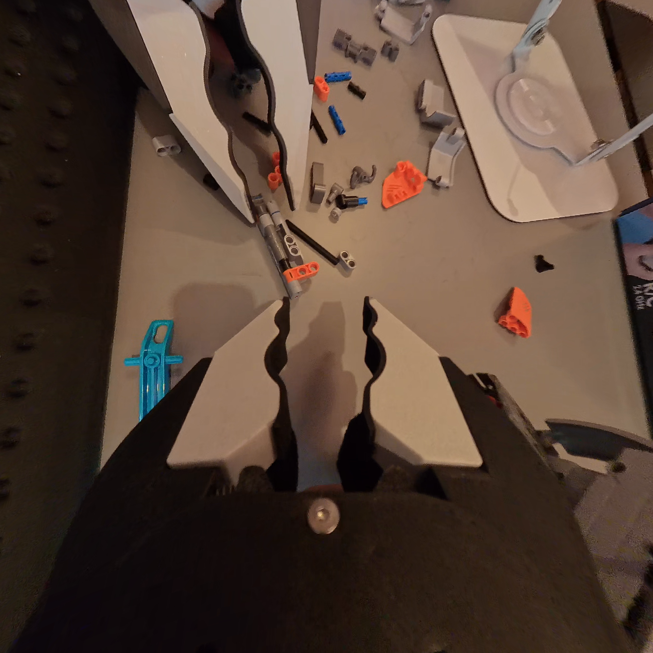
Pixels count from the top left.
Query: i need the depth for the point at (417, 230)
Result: 22.3 cm
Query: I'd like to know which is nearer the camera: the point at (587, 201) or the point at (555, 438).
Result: The point at (555, 438)
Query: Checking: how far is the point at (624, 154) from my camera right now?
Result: 30.8 cm
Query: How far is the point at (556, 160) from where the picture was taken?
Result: 27.4 cm
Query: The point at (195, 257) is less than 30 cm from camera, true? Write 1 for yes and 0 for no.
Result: 1
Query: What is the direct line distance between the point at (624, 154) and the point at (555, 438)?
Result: 35.9 cm
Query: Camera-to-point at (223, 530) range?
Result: 4.7 cm
